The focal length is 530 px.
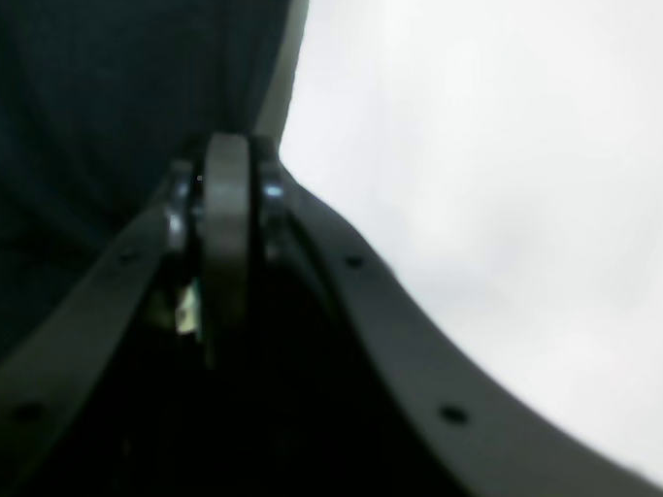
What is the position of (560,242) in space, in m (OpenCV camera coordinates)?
(0.084, -0.003, 0.218)

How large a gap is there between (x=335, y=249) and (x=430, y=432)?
1.44 inches

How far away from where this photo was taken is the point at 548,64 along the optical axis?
0.709ft

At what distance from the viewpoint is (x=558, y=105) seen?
21.7 cm

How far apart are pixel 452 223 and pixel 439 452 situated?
0.166m

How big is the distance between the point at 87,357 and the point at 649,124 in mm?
224

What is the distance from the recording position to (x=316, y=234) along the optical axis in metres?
0.090

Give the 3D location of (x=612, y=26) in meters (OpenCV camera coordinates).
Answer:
(0.104, -0.085, 0.218)

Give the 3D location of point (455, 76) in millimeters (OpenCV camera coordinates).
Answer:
(46, -67, 213)

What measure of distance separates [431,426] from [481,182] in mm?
169

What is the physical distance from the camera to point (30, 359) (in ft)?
0.200

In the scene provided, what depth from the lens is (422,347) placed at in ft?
0.232

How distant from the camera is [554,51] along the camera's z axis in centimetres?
21.6

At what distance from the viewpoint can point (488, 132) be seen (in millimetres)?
215

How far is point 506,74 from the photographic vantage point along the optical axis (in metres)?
0.215

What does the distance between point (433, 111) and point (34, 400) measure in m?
0.187

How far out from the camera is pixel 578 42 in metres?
0.217
